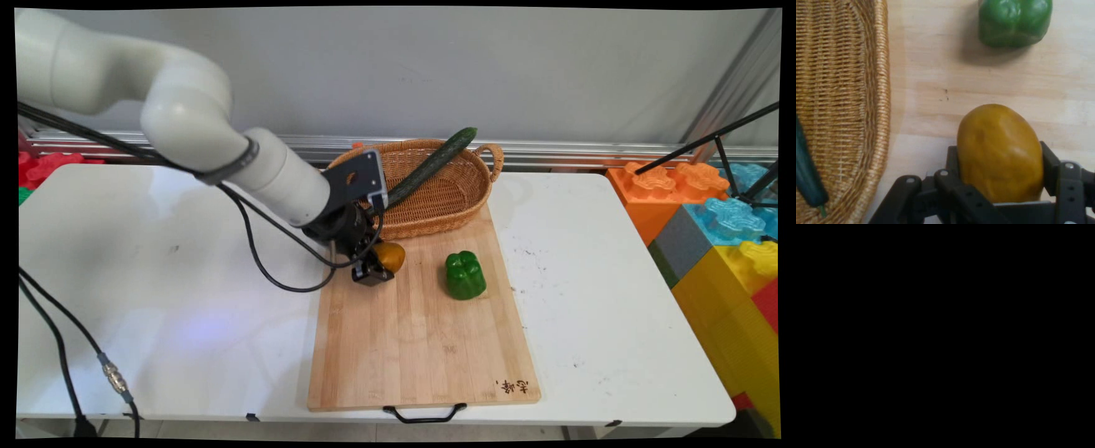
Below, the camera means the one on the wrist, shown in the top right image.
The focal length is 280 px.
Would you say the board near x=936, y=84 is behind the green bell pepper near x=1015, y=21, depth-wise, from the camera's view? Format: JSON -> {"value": true}
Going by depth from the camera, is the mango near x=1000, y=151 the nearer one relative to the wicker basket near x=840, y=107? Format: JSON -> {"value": true}
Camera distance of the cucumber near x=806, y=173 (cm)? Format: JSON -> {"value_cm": 26.0}
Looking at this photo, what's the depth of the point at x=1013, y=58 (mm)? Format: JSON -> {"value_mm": 286}
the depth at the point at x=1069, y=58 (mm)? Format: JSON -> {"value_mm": 279}
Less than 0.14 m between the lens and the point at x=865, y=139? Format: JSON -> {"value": false}
